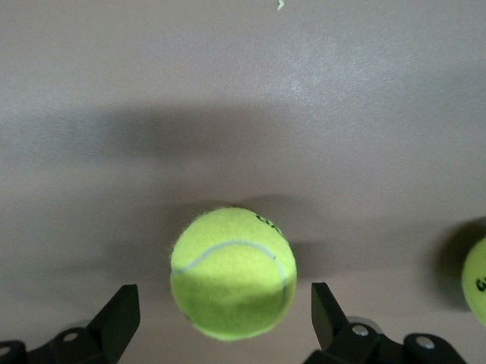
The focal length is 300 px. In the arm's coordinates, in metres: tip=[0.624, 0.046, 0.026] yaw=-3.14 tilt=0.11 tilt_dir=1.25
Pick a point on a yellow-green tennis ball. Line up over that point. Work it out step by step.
Yellow-green tennis ball: at (474, 265)
Spot straight below the gripper: (225, 290)
Gap right in the image ~ 0.140 m
Gap up in the image ~ 0.013 m
Image right, in the arm's axes = (cos(yaw), sin(yaw)) = (cos(-3.14), sin(-3.14)) = (-1.000, -0.002)
Image up, in the arm's axes = (-sin(yaw), cos(yaw)) = (0.002, -1.000)
Move = gap right * image right + gap up * image up = 0.140 * (-1.000, -0.002) + 0.013 * (0.002, -1.000) = (-0.140, -0.013) m
New position = tip + move = (0.624, 0.046) + (-0.140, -0.013) = (0.484, 0.033) m
Distance to move = sqrt((-0.140)**2 + (-0.013)**2) = 0.141 m
Lined up before the move (within 0.02 m)? 0.141 >= 0.02, so no
